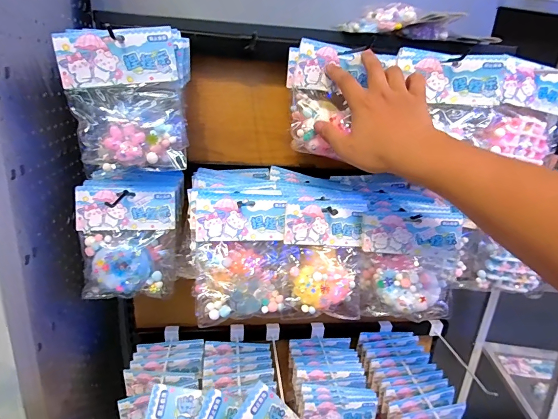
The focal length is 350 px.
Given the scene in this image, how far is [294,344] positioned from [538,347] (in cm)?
63.3

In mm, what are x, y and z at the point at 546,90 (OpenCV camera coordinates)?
(374, -167, 492)

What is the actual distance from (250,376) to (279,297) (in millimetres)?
239

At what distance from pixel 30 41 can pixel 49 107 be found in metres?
0.102

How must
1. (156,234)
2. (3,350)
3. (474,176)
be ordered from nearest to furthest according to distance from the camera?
(474,176) → (3,350) → (156,234)

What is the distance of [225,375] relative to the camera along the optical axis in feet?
2.034

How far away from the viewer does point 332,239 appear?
495mm

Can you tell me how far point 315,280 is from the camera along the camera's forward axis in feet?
1.571

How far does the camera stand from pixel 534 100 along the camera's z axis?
49.2 centimetres

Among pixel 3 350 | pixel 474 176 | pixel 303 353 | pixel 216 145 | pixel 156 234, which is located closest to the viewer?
pixel 474 176

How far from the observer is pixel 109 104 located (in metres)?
0.412

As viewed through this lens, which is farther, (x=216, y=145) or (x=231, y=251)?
(x=216, y=145)

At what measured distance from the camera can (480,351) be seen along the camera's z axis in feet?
2.822

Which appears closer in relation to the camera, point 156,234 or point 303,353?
point 156,234

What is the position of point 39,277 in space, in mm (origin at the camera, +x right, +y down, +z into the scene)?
(-353, 101, 520)

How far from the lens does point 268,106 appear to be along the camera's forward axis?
1.979 ft

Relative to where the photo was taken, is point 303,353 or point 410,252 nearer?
point 410,252

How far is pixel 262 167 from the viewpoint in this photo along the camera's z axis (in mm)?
605

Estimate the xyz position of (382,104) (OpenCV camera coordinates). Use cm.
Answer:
(11.8, -12.0, 40.1)

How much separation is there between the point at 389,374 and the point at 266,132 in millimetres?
506

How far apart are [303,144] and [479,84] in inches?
9.12

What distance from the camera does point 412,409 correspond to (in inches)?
23.70

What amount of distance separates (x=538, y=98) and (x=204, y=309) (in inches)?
21.21
